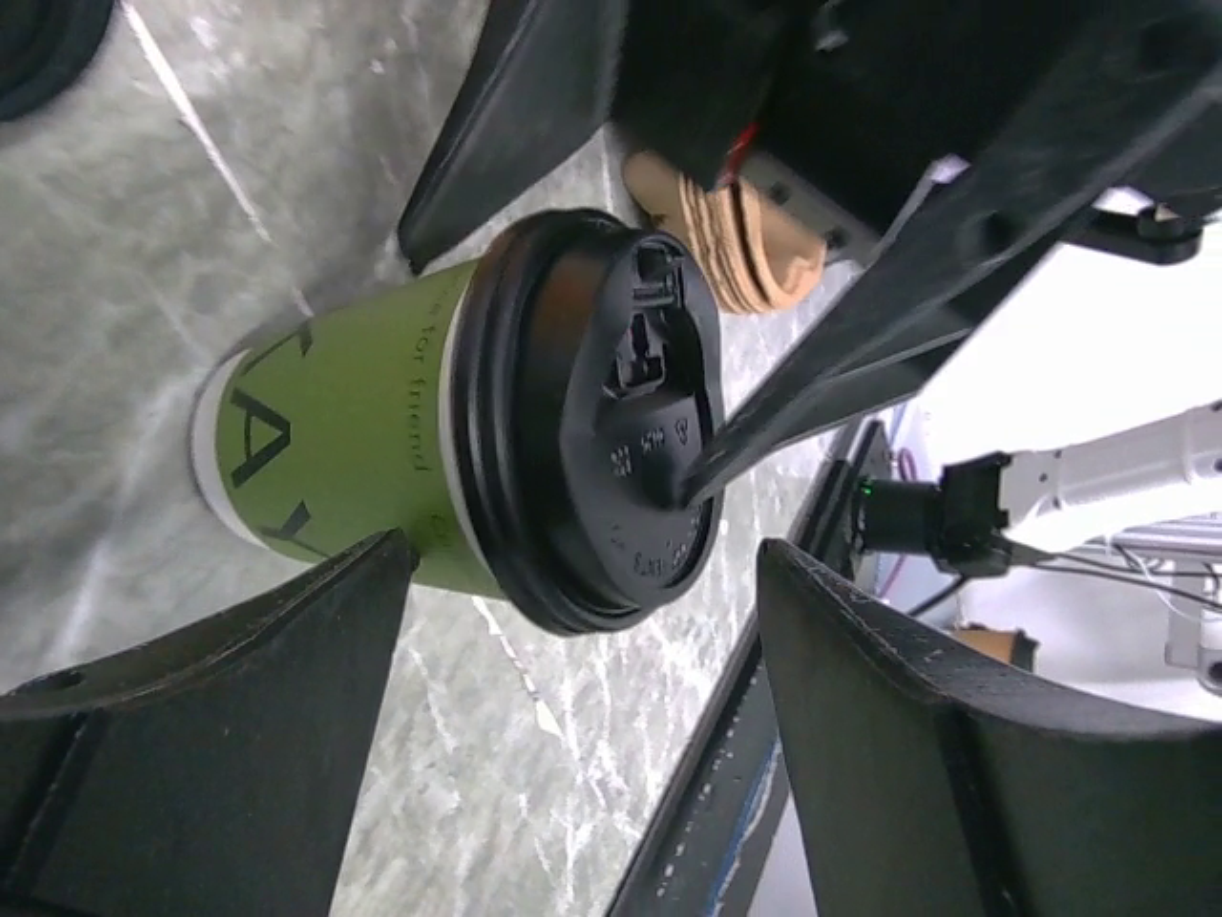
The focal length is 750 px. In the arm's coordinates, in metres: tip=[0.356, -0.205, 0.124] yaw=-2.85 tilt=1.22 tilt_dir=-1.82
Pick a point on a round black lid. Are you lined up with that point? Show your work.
Round black lid: at (48, 37)
Spot straight below the gripper: (578, 552)
Gap right in the image ≈ -0.069 m
Gap up in the image ≈ 0.101 m
Image right, in the arm's axes = (cos(yaw), sin(yaw)) = (cos(-2.85), sin(-2.85)) = (-0.958, -0.287)
Image up, in the arm's axes = (-sin(yaw), cos(yaw)) = (0.287, -0.958)
Move = gap right · image right + gap up · image up = -0.069 · (-0.958, -0.287) + 0.101 · (0.287, -0.958) = (0.095, -0.077) m
Goal = tip + move = (0.356, -0.205) + (0.095, -0.077) = (0.451, -0.282) m
Distance to move = √(0.095² + (-0.077)²) = 0.122 m
Lined up (within 0.02 m)? 0.122 ≥ 0.02, so no
